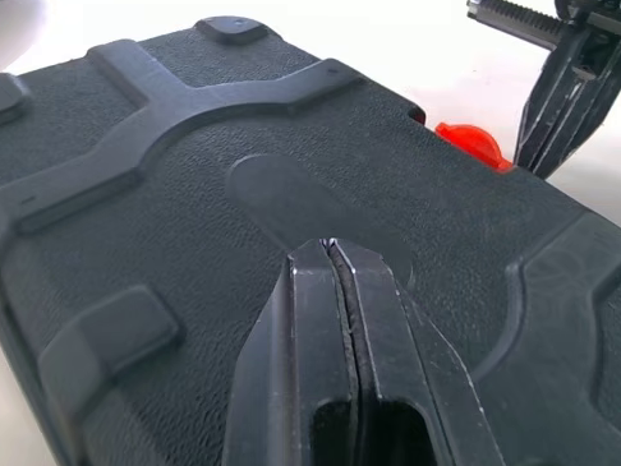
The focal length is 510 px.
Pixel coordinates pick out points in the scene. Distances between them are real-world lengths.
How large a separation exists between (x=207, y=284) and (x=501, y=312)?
0.216ft

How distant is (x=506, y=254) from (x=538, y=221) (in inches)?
0.66

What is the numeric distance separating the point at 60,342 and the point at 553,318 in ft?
0.348

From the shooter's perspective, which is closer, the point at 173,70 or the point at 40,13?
the point at 173,70

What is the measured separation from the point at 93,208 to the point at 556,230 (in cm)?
11.9

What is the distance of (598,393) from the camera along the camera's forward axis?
10.6 centimetres

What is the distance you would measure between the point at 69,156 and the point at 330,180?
0.238 feet

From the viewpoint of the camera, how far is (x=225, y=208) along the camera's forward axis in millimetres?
128

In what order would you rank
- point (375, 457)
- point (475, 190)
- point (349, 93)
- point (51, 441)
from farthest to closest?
1. point (349, 93)
2. point (475, 190)
3. point (51, 441)
4. point (375, 457)

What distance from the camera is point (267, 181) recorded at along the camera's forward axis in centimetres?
13.7

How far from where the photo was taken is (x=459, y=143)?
0.166 meters

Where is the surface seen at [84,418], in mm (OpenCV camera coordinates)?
(-42, 35, 93)

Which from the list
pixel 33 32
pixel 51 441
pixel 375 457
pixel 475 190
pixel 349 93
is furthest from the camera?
pixel 33 32

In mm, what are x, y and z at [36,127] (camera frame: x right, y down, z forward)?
(-80, -31, 144)

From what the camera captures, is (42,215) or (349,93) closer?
(42,215)

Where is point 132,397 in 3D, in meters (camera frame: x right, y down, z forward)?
(-0.033, 0.031, 0.093)

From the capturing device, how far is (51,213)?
0.122 meters

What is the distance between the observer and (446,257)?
124 mm

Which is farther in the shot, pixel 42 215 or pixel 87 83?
pixel 87 83

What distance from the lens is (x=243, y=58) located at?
0.185 metres

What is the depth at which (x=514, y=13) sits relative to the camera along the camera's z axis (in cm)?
20.7

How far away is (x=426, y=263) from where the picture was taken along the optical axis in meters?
0.122
